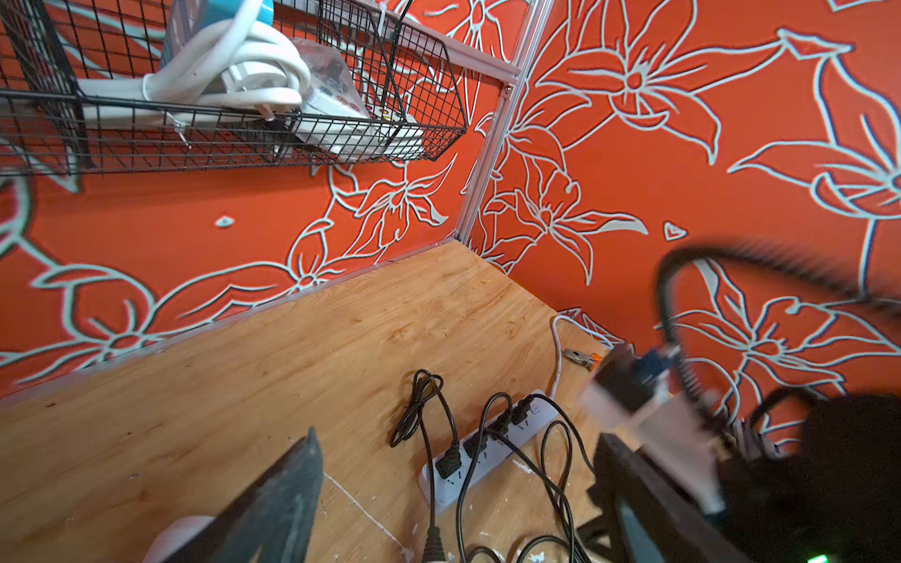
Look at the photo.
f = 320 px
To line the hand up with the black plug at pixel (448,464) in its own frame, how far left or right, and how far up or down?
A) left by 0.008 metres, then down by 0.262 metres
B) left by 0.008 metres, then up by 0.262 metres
A)
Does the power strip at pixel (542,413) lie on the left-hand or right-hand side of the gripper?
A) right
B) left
A)
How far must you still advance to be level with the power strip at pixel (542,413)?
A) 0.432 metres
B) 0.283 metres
B)
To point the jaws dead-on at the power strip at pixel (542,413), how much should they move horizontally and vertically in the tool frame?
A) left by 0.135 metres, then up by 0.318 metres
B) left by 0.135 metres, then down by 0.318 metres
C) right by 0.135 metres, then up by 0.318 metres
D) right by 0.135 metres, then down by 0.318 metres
D)
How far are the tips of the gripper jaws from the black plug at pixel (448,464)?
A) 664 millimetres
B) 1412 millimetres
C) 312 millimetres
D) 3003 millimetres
C)
